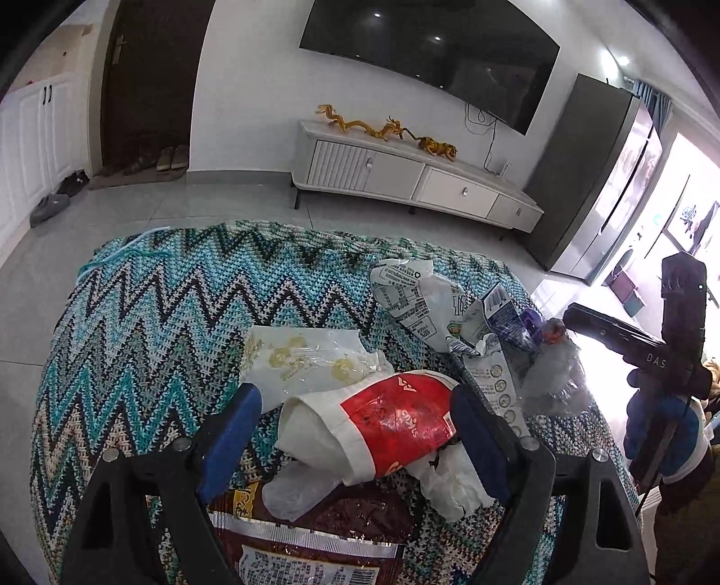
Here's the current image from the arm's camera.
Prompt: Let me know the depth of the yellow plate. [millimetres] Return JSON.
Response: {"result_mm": null}

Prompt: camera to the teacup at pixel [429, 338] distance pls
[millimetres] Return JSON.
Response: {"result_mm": null}

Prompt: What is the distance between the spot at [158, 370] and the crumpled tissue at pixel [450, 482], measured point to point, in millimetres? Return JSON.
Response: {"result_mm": 206}

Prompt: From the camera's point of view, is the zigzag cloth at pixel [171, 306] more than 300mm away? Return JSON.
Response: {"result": false}

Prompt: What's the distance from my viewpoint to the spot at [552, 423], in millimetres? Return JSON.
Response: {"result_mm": 222}

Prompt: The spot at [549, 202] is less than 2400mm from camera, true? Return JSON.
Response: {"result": true}

